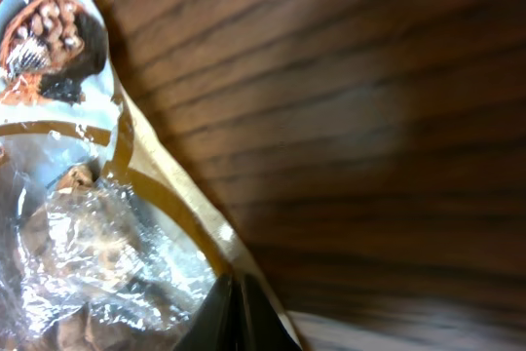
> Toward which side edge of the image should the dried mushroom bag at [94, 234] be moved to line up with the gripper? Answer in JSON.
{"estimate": "right"}
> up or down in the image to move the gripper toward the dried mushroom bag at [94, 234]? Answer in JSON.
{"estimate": "up"}
